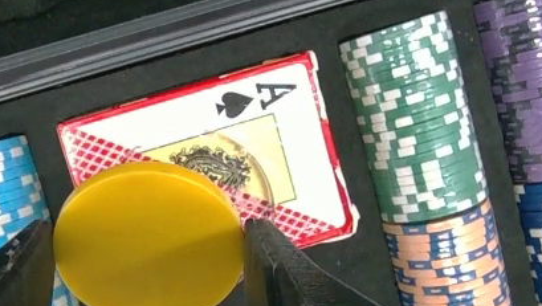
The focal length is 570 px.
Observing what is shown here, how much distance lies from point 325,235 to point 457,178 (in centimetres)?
4.8

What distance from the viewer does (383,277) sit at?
0.729 feet

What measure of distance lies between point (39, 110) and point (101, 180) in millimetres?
72

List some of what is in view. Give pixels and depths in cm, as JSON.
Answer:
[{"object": "red deck", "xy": [204, 141], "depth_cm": 19.4}, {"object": "yellow button", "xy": [149, 243], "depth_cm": 14.0}]

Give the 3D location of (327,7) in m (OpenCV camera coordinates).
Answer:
(0.019, -0.051, 0.206)

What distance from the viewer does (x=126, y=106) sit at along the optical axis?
18.9cm

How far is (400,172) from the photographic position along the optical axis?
0.21 meters

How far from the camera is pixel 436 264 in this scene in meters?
0.21

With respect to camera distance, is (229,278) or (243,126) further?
(243,126)

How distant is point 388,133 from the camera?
0.21m

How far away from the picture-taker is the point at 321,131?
0.666ft

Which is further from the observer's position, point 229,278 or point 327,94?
point 327,94

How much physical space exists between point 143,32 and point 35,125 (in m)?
0.05

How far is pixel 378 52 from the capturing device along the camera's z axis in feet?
0.66

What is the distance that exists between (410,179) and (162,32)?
0.325 feet

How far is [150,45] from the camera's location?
19.4 cm

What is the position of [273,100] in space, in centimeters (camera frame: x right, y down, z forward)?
(0.0, -1.8, 19.9)
